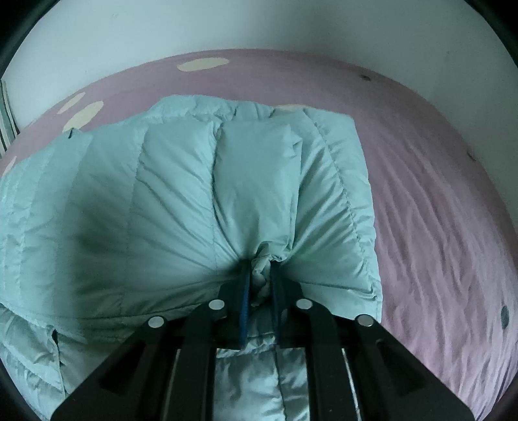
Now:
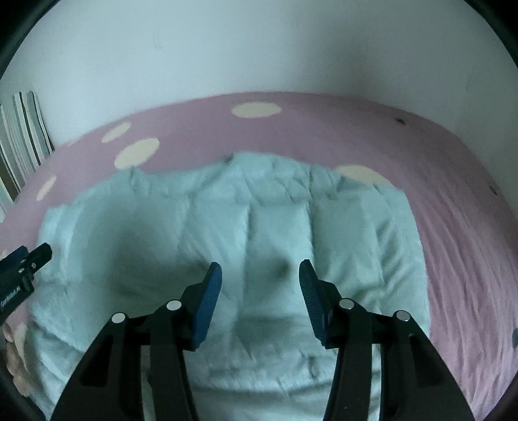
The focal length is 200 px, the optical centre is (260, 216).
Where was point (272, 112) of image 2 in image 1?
[218, 64]
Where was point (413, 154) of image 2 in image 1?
[377, 104]
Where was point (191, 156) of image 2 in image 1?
[126, 110]
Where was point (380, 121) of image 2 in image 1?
[342, 75]
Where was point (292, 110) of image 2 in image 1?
[241, 62]
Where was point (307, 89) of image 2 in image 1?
[264, 45]
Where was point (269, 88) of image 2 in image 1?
[224, 46]
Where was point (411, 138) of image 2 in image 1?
[377, 92]
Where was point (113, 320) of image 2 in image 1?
on the gripper
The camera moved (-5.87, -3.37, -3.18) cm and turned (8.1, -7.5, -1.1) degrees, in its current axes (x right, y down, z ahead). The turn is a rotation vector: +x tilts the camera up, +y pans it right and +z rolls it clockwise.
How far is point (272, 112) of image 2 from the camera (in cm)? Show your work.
In image 1: (218, 64)
Lens distortion: too large to triangulate
Depth by eye: about 38.7 cm
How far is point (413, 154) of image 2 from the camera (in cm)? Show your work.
In image 1: (377, 104)
Lens distortion: too large to triangulate
Depth by eye: about 29.8 cm
